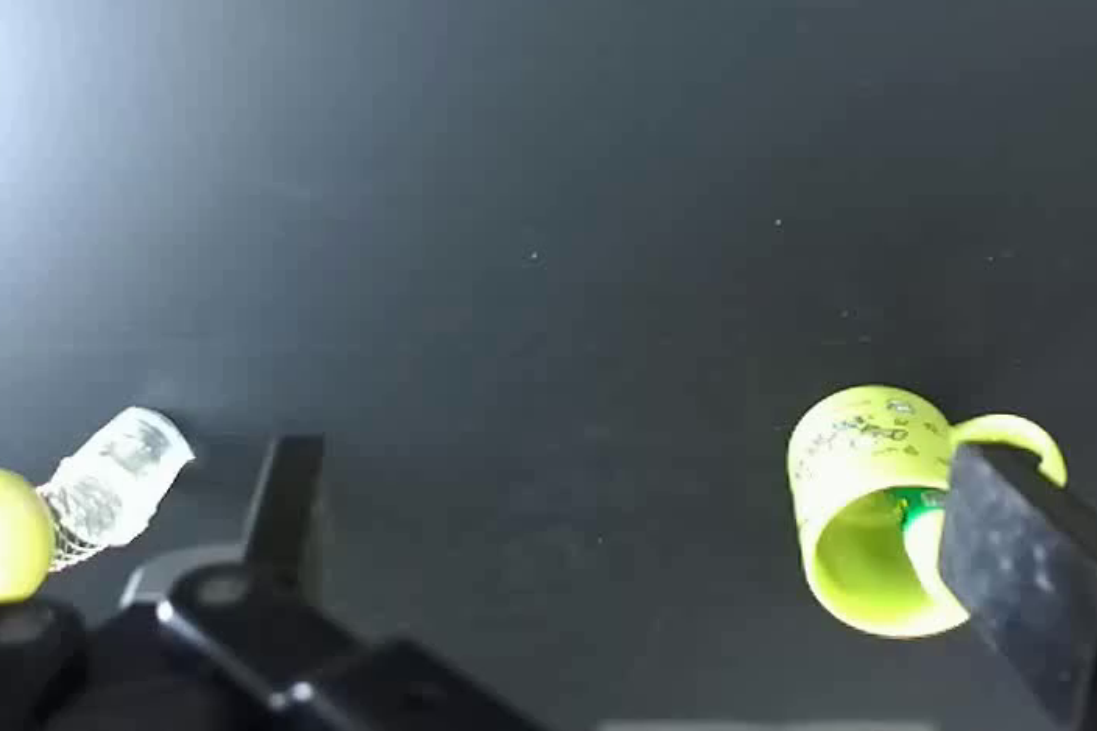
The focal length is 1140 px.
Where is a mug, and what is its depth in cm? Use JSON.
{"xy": [865, 448], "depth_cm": 53.4}
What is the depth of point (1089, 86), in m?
0.512
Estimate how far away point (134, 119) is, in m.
0.605
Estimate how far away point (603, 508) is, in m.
0.647
